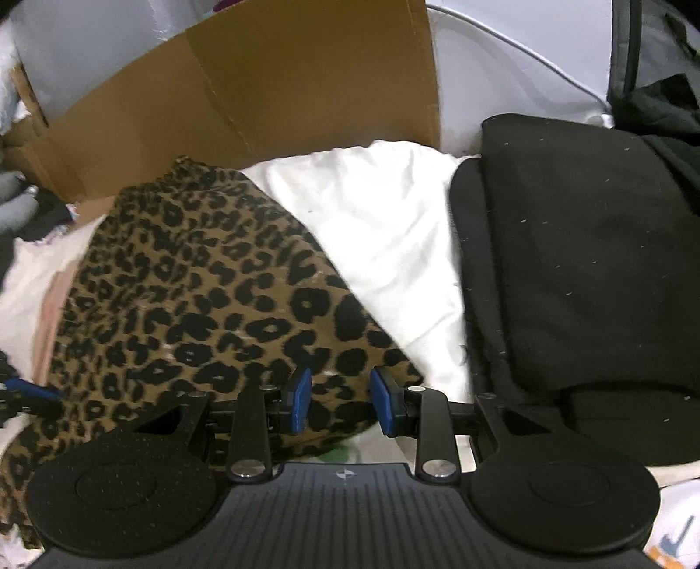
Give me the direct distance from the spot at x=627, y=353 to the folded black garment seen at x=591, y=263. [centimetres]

approximately 6.0 cm

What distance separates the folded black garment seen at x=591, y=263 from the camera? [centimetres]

approximately 15.4 cm

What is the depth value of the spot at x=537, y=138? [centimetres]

approximately 22.2 cm

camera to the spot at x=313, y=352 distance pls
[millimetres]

approximately 180 mm

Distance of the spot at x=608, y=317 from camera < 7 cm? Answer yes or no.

no

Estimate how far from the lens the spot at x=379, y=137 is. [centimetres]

approximately 32.0 cm

